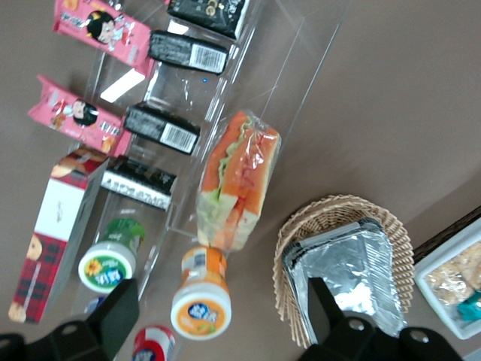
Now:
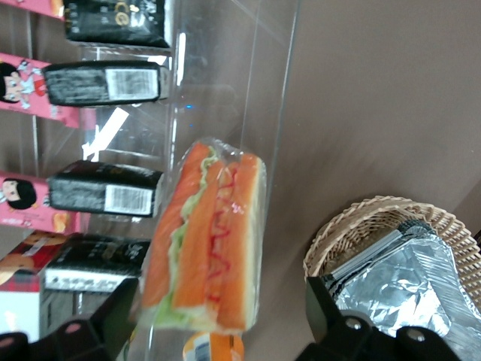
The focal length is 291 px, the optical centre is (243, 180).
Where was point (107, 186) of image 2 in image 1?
[167, 124]
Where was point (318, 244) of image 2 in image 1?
[294, 219]
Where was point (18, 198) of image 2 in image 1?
[82, 116]
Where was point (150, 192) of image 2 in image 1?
[195, 137]
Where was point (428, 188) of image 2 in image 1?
[391, 200]
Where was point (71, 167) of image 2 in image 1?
[142, 104]
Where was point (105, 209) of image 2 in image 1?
[160, 140]
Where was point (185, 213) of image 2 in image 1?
[229, 151]
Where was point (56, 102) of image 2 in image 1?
[153, 56]
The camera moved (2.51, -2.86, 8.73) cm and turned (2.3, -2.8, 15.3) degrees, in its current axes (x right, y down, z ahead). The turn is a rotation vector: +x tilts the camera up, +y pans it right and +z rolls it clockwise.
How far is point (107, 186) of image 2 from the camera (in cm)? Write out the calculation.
In image 1: (167, 124)
Lens distortion: small
Corrected for the turn = (167, 124) rotated by (-2.3, 2.8, -15.3) degrees = (172, 156)
Disparity in x = 172 - 107 = 65 px
Pixels from centre = 172 - 243 = -71 px
Depth = (focal length × move right - pixels from centre × move ahead) / disparity = (291 × 2.51 - (-71) × 8.73) / 65 = (730.41 - (-619.83)) / 65 = 1350.24 / 65 = 20.8 cm
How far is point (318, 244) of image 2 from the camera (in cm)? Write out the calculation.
In image 1: (294, 219)
Lens distortion: small
Corrected for the turn = (294, 219) rotated by (-2.3, 2.8, -15.3) degrees = (319, 214)
Disparity in y = 214 - 244 = -30 px
Pixels from centre = 214 - 180 = 34 px
Depth = (focal length × move down - pixels from centre × move ahead) / disparity = (291 × (-2.86) - 34 × 8.73) / (-30) = (-832.26 - 296.82) / (-30) = -1129.08 / (-30) = 37.6 cm
